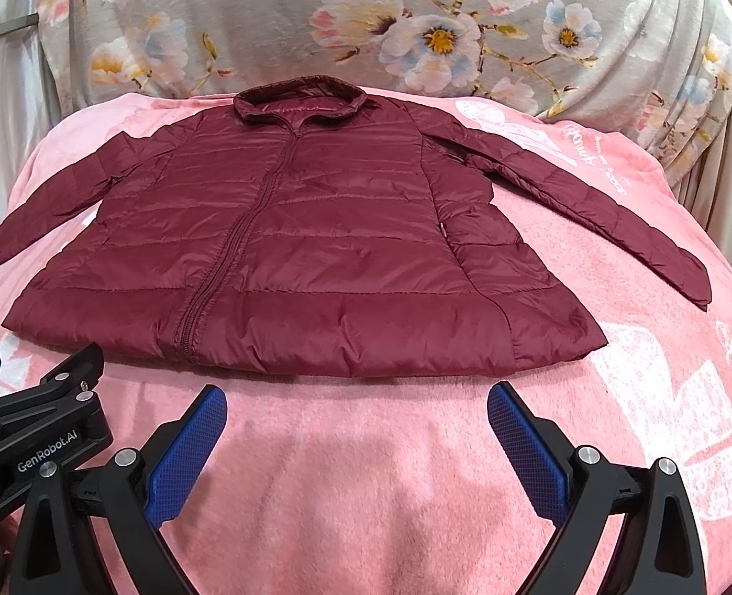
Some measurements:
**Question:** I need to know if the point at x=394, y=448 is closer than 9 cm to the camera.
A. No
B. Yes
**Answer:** A

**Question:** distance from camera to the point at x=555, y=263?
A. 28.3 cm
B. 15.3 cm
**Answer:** A

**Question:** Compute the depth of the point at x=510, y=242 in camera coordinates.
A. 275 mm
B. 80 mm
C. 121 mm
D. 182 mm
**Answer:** A

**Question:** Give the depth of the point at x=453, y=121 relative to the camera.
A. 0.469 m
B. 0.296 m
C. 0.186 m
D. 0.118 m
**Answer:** A

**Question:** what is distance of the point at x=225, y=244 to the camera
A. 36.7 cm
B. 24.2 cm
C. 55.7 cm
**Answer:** B

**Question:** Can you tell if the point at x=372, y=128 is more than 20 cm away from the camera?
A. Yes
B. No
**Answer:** A

